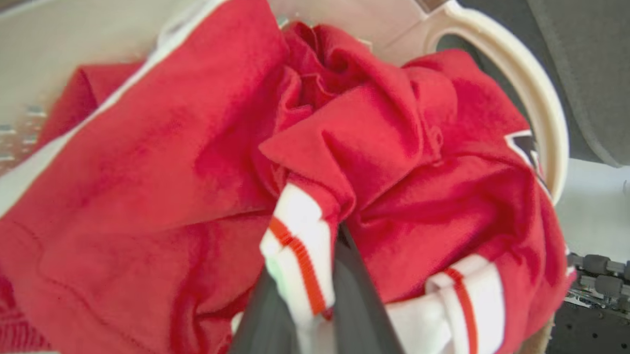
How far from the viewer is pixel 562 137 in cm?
10.5

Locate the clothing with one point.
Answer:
(189, 160)

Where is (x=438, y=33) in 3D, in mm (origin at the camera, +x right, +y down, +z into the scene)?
(53, -62, 113)

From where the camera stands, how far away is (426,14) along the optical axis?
109 mm

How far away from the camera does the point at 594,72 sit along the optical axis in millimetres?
201

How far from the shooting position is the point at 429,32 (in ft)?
0.38

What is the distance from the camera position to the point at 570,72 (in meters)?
0.21

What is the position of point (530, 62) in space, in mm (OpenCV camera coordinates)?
(82, -43, 99)

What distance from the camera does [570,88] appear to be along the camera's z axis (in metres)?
0.22

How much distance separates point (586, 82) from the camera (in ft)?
0.69

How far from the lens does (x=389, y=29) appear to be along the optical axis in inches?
4.84

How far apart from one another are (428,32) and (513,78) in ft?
0.13
